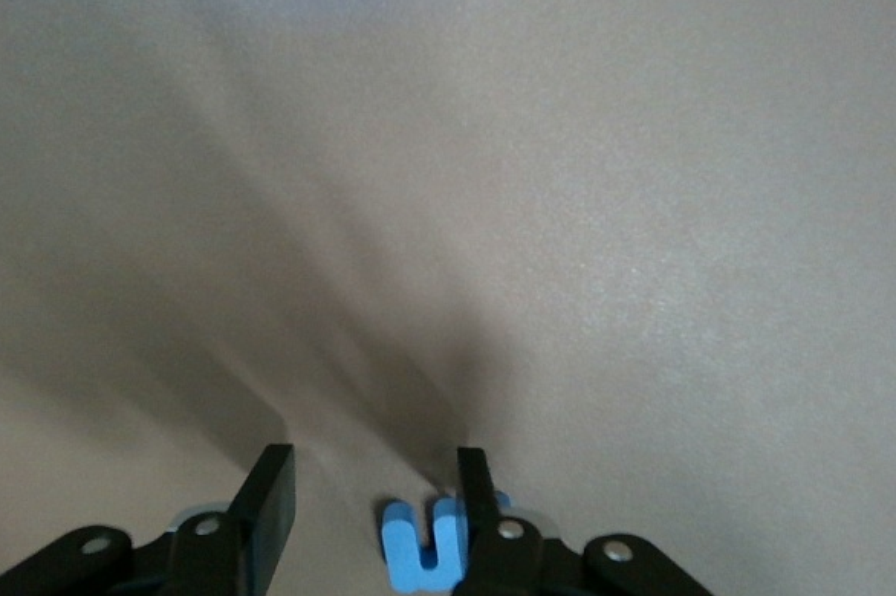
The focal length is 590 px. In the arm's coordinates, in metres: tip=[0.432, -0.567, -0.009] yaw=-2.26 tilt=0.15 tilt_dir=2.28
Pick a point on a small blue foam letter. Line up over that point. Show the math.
Small blue foam letter: at (402, 560)
Going straight down, the gripper lands at: (374, 495)
Error right in the image ≈ 0.008 m
Error up in the image ≈ -0.014 m
Image right, in the arm's axes = (cos(yaw), sin(yaw)) = (cos(-2.26), sin(-2.26)) = (-0.636, -0.772)
Image up, in the arm's axes = (-sin(yaw), cos(yaw)) = (0.772, -0.636)
Move = error right · image right + error up · image up = 0.008 · (-0.636, -0.772) + (-0.014) · (0.772, -0.636) = (-0.016, 0.003) m
New position = tip + move = (0.432, -0.567) + (-0.016, 0.003) = (0.416, -0.564) m
Distance to move = √((-0.016)² + 0.003²) = 0.016 m
Lined up before moving (within 0.02 m)? 0.016 < 0.02, so yes
